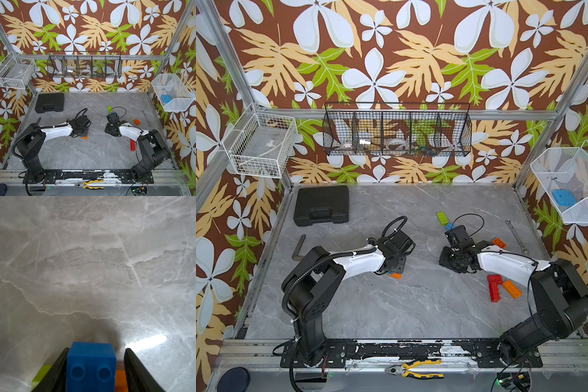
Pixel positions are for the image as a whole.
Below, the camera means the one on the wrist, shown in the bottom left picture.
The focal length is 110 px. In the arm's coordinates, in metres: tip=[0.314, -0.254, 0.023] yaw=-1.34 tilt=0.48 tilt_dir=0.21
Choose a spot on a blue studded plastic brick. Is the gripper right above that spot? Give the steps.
Blue studded plastic brick: pixel (91, 359)
Where the gripper would land: (97, 355)
Error right in the picture ≈ -0.005 m
Error up in the picture ≈ 0.010 m (as if seen from straight overhead; perspective puts the point's pixel below the landing spot)
Picture right, in the arm's axes = (cos(yaw), sin(yaw)) = (cos(-1.34), sin(-1.34)) = (0.229, -0.973)
Picture up, in the arm's axes = (-sin(yaw), cos(yaw)) = (0.973, 0.229)
Move = error right * picture right + error up * picture up = -0.005 * (0.229, -0.973) + 0.010 * (0.973, 0.229) = (0.009, 0.007) m
Target = tip + move = (0.314, -0.254) + (0.009, 0.007) = (0.323, -0.247) m
Length of the move = sqrt(0.009^2 + 0.007^2) = 0.011 m
Lined up (within 0.02 m)? 0.011 < 0.02, so yes
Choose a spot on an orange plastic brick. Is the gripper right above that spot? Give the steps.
Orange plastic brick: pixel (120, 379)
Where the gripper would land: (97, 355)
Error right in the picture ≈ 0.020 m
Error up in the picture ≈ -0.023 m
Picture right, in the arm's axes = (cos(yaw), sin(yaw)) = (cos(-1.34), sin(-1.34)) = (0.229, -0.973)
Picture up, in the arm's axes = (-sin(yaw), cos(yaw)) = (0.973, 0.229)
Move = error right * picture right + error up * picture up = 0.020 * (0.229, -0.973) + (-0.023) * (0.973, 0.229) = (-0.018, -0.025) m
Target = tip + move = (0.314, -0.254) + (-0.018, -0.025) = (0.296, -0.279) m
Length of the move = sqrt((-0.018)^2 + (-0.025)^2) = 0.031 m
Lined up (within 0.02 m)? 0.031 >= 0.02, so no
